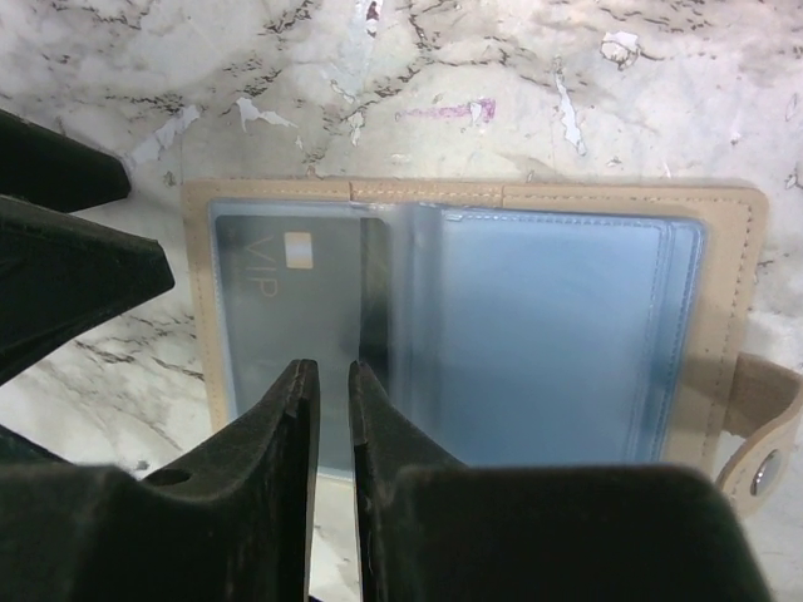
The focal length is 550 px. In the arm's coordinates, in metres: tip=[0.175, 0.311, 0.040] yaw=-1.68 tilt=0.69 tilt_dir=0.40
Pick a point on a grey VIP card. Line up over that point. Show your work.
Grey VIP card: at (294, 301)
Where the gripper would land: (359, 348)
Error right in the picture ~ -0.023 m
Error up in the picture ~ 0.013 m
Picture right, in the arm's axes = (cos(yaw), sin(yaw)) = (cos(-1.68), sin(-1.68)) = (-0.109, -0.994)
Picture up, in the arm's axes = (-sin(yaw), cos(yaw)) = (0.994, -0.109)
Move = error right * picture right + error up * picture up = -0.023 * (-0.109, -0.994) + 0.013 * (0.994, -0.109) = (0.015, 0.021) m
New position = tip + move = (0.175, 0.311) + (0.015, 0.021) = (0.190, 0.332) m
Distance to move = sqrt(0.015**2 + 0.021**2) = 0.026 m
Lined up already (within 0.02 m)? 0.026 >= 0.02, so no
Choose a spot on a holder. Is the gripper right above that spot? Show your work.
Holder: at (558, 337)
Where the gripper would land: (359, 348)
Error right in the picture ~ 0.056 m
Error up in the picture ~ 0.011 m
Picture right, in the arm's axes = (cos(yaw), sin(yaw)) = (cos(-1.68), sin(-1.68)) = (-0.109, -0.994)
Picture up, in the arm's axes = (-sin(yaw), cos(yaw)) = (0.994, -0.109)
Move = error right * picture right + error up * picture up = 0.056 * (-0.109, -0.994) + 0.011 * (0.994, -0.109) = (0.005, -0.057) m
New position = tip + move = (0.175, 0.311) + (0.005, -0.057) = (0.180, 0.254) m
Distance to move = sqrt(0.005**2 + (-0.057)**2) = 0.057 m
Lined up (within 0.02 m)? 0.057 >= 0.02, so no
